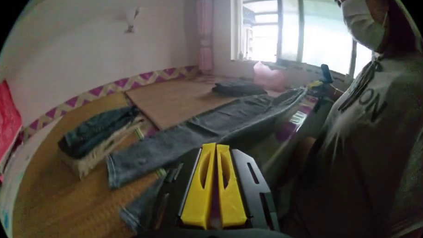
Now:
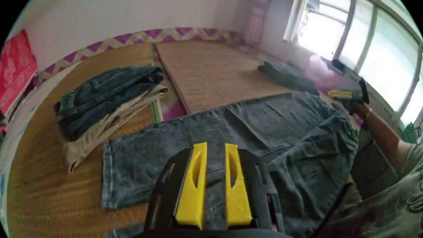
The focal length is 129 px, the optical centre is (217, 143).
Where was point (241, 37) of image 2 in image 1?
[196, 69]
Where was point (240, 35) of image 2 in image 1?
[195, 68]
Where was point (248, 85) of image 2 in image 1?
[203, 104]
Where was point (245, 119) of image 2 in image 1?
[202, 124]
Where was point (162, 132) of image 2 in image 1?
[145, 143]
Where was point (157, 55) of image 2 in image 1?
[129, 100]
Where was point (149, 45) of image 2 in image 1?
[121, 94]
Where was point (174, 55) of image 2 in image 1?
[143, 96]
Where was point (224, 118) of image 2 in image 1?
[187, 127]
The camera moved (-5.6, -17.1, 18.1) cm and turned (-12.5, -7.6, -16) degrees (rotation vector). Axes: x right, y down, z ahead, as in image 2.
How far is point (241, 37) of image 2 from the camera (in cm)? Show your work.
Same point in image 1: (196, 69)
Lens distortion: too large to triangulate
Estimated depth ~ 213.6 cm
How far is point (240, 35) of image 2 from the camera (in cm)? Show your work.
Same point in image 1: (195, 68)
Lens distortion: too large to triangulate
Estimated depth ~ 210.6 cm
